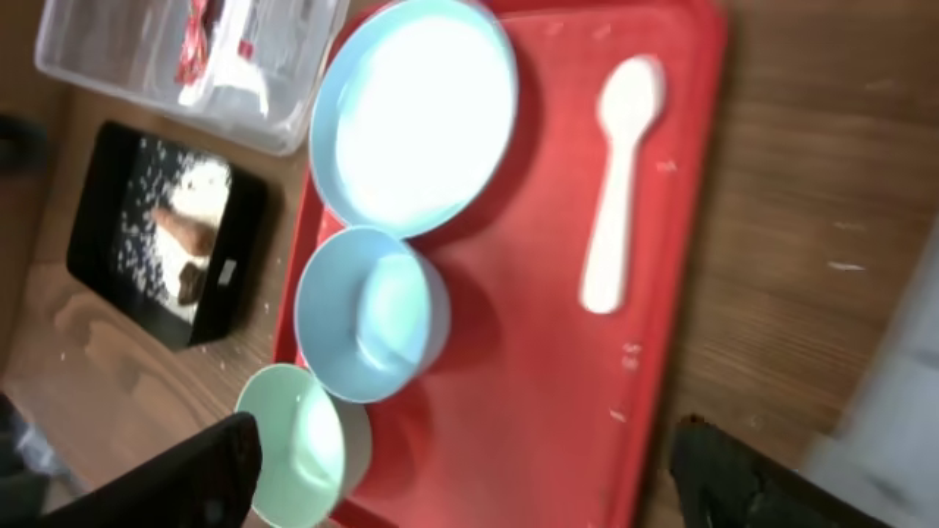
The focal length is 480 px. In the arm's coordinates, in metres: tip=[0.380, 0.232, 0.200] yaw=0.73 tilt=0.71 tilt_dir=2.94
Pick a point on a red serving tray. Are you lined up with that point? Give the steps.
Red serving tray: pixel (514, 431)
Spot straight below the gripper: (627, 360)
Gap right in the image ≈ -0.072 m
Gap up in the image ≈ -0.049 m
Image right, in the arm's axes = (cos(yaw), sin(yaw)) = (cos(0.73), sin(0.73)) = (0.745, 0.667)
Image up, in the arm's axes = (-sin(yaw), cos(yaw)) = (-0.667, 0.745)
Move = gap right × image right + gap up × image up = -0.072 × (0.745, 0.667) + (-0.049) × (-0.667, 0.745) = (-0.021, -0.085) m
New position = tip + move = (0.380, 0.232) + (-0.021, -0.085) = (0.359, 0.147) m
Length of the move = √((-0.021)² + (-0.085)²) = 0.088 m
Lined up (within 0.02 m)? 0.088 ≥ 0.02, so no
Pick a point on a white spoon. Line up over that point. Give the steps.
White spoon: pixel (634, 88)
Spot straight below the gripper: (627, 360)
Gap right in the image ≈ 0.011 m
Gap up in the image ≈ 0.163 m
Image right, in the arm's axes = (cos(yaw), sin(yaw)) = (cos(0.73), sin(0.73)) = (0.745, 0.667)
Image up, in the arm's axes = (-sin(yaw), cos(yaw)) = (-0.667, 0.745)
Move = gap right × image right + gap up × image up = 0.011 × (0.745, 0.667) + 0.163 × (-0.667, 0.745) = (-0.101, 0.129) m
New position = tip + move = (0.380, 0.232) + (-0.101, 0.129) = (0.279, 0.361) m
Length of the move = √((-0.101)² + 0.129²) = 0.164 m
Already lined up (within 0.02 m)? 0.164 ≥ 0.02, so no
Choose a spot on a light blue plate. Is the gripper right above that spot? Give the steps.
Light blue plate: pixel (415, 104)
Spot straight below the gripper: (627, 360)
Gap right in the image ≈ -0.149 m
Gap up in the image ≈ 0.187 m
Image right, in the arm's axes = (cos(yaw), sin(yaw)) = (cos(0.73), sin(0.73)) = (0.745, 0.667)
Image up, in the arm's axes = (-sin(yaw), cos(yaw)) = (-0.667, 0.745)
Move = gap right × image right + gap up × image up = -0.149 × (0.745, 0.667) + 0.187 × (-0.667, 0.745) = (-0.236, 0.040) m
New position = tip + move = (0.380, 0.232) + (-0.236, 0.040) = (0.144, 0.272) m
Length of the move = √((-0.236)² + 0.040²) = 0.239 m
Lined up (within 0.02 m)? 0.239 ≥ 0.02, so no
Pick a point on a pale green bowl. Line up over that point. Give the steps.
Pale green bowl: pixel (314, 430)
Spot straight below the gripper: (627, 360)
Gap right in the image ≈ -0.243 m
Gap up in the image ≈ -0.067 m
Image right, in the arm's axes = (cos(yaw), sin(yaw)) = (cos(0.73), sin(0.73)) = (0.745, 0.667)
Image up, in the arm's axes = (-sin(yaw), cos(yaw)) = (-0.667, 0.745)
Move = gap right × image right + gap up × image up = -0.243 × (0.745, 0.667) + (-0.067) × (-0.667, 0.745) = (-0.136, -0.212) m
New position = tip + move = (0.380, 0.232) + (-0.136, -0.212) = (0.244, 0.020) m
Length of the move = √((-0.136)² + (-0.212)²) = 0.252 m
Already lined up (within 0.02 m)? 0.252 ≥ 0.02, so no
